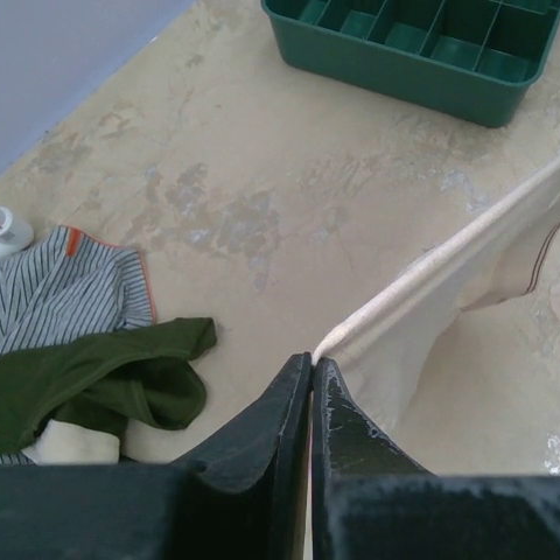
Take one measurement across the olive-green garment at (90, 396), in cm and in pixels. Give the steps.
Real size ~ 8.2 cm
Opposite edges: (82, 337), (95, 429)
Size in the image = sqrt((95 - 82)**2 + (429 - 337)**2) = 93 px
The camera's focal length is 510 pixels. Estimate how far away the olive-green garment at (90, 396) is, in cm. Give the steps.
Distance = focal length * real size / size in the image = 510 * 8.2 / 93 = 45.0 cm
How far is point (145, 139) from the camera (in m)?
0.590
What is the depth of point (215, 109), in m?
0.599
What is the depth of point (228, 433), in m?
0.090
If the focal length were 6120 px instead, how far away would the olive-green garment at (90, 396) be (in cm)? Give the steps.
Distance = focal length * real size / size in the image = 6120 * 8.2 / 93 = 539.6 cm
